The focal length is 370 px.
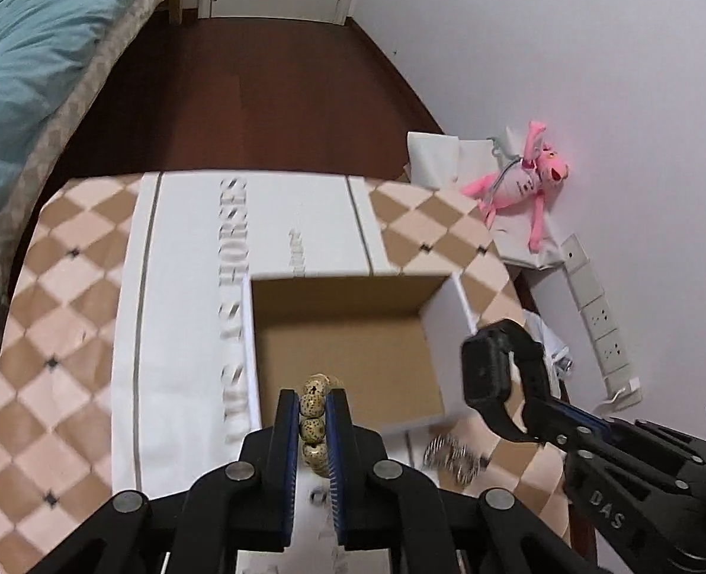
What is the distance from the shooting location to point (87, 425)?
217 millimetres

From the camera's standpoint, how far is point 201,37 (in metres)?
1.484

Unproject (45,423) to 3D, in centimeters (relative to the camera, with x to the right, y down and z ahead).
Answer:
(-24.9, 11.1, 20.3)

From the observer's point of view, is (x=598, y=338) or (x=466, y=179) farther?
(x=466, y=179)

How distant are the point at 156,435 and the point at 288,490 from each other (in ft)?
0.742

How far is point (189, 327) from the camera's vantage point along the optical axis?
28.9 centimetres

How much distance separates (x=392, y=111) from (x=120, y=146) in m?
1.088

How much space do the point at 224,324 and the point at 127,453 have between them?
140 mm

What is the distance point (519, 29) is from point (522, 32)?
1.4 centimetres

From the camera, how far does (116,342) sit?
10.26 inches

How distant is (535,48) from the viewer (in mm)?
769

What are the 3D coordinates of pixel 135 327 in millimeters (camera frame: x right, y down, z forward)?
(-187, 34, 273)

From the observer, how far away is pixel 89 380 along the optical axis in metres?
0.235

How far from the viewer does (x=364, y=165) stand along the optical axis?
1.180m

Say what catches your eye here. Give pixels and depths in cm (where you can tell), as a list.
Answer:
- watch (490, 376): 16.4 cm
- wooden bead bracelet (314, 418)
- table (70, 353): 24.0 cm
- silver chain (452, 450)
- open white cardboard box (346, 353): 31.7 cm

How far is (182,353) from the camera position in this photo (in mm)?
276

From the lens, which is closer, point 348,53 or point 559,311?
point 559,311

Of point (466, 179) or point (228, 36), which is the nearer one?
point (466, 179)
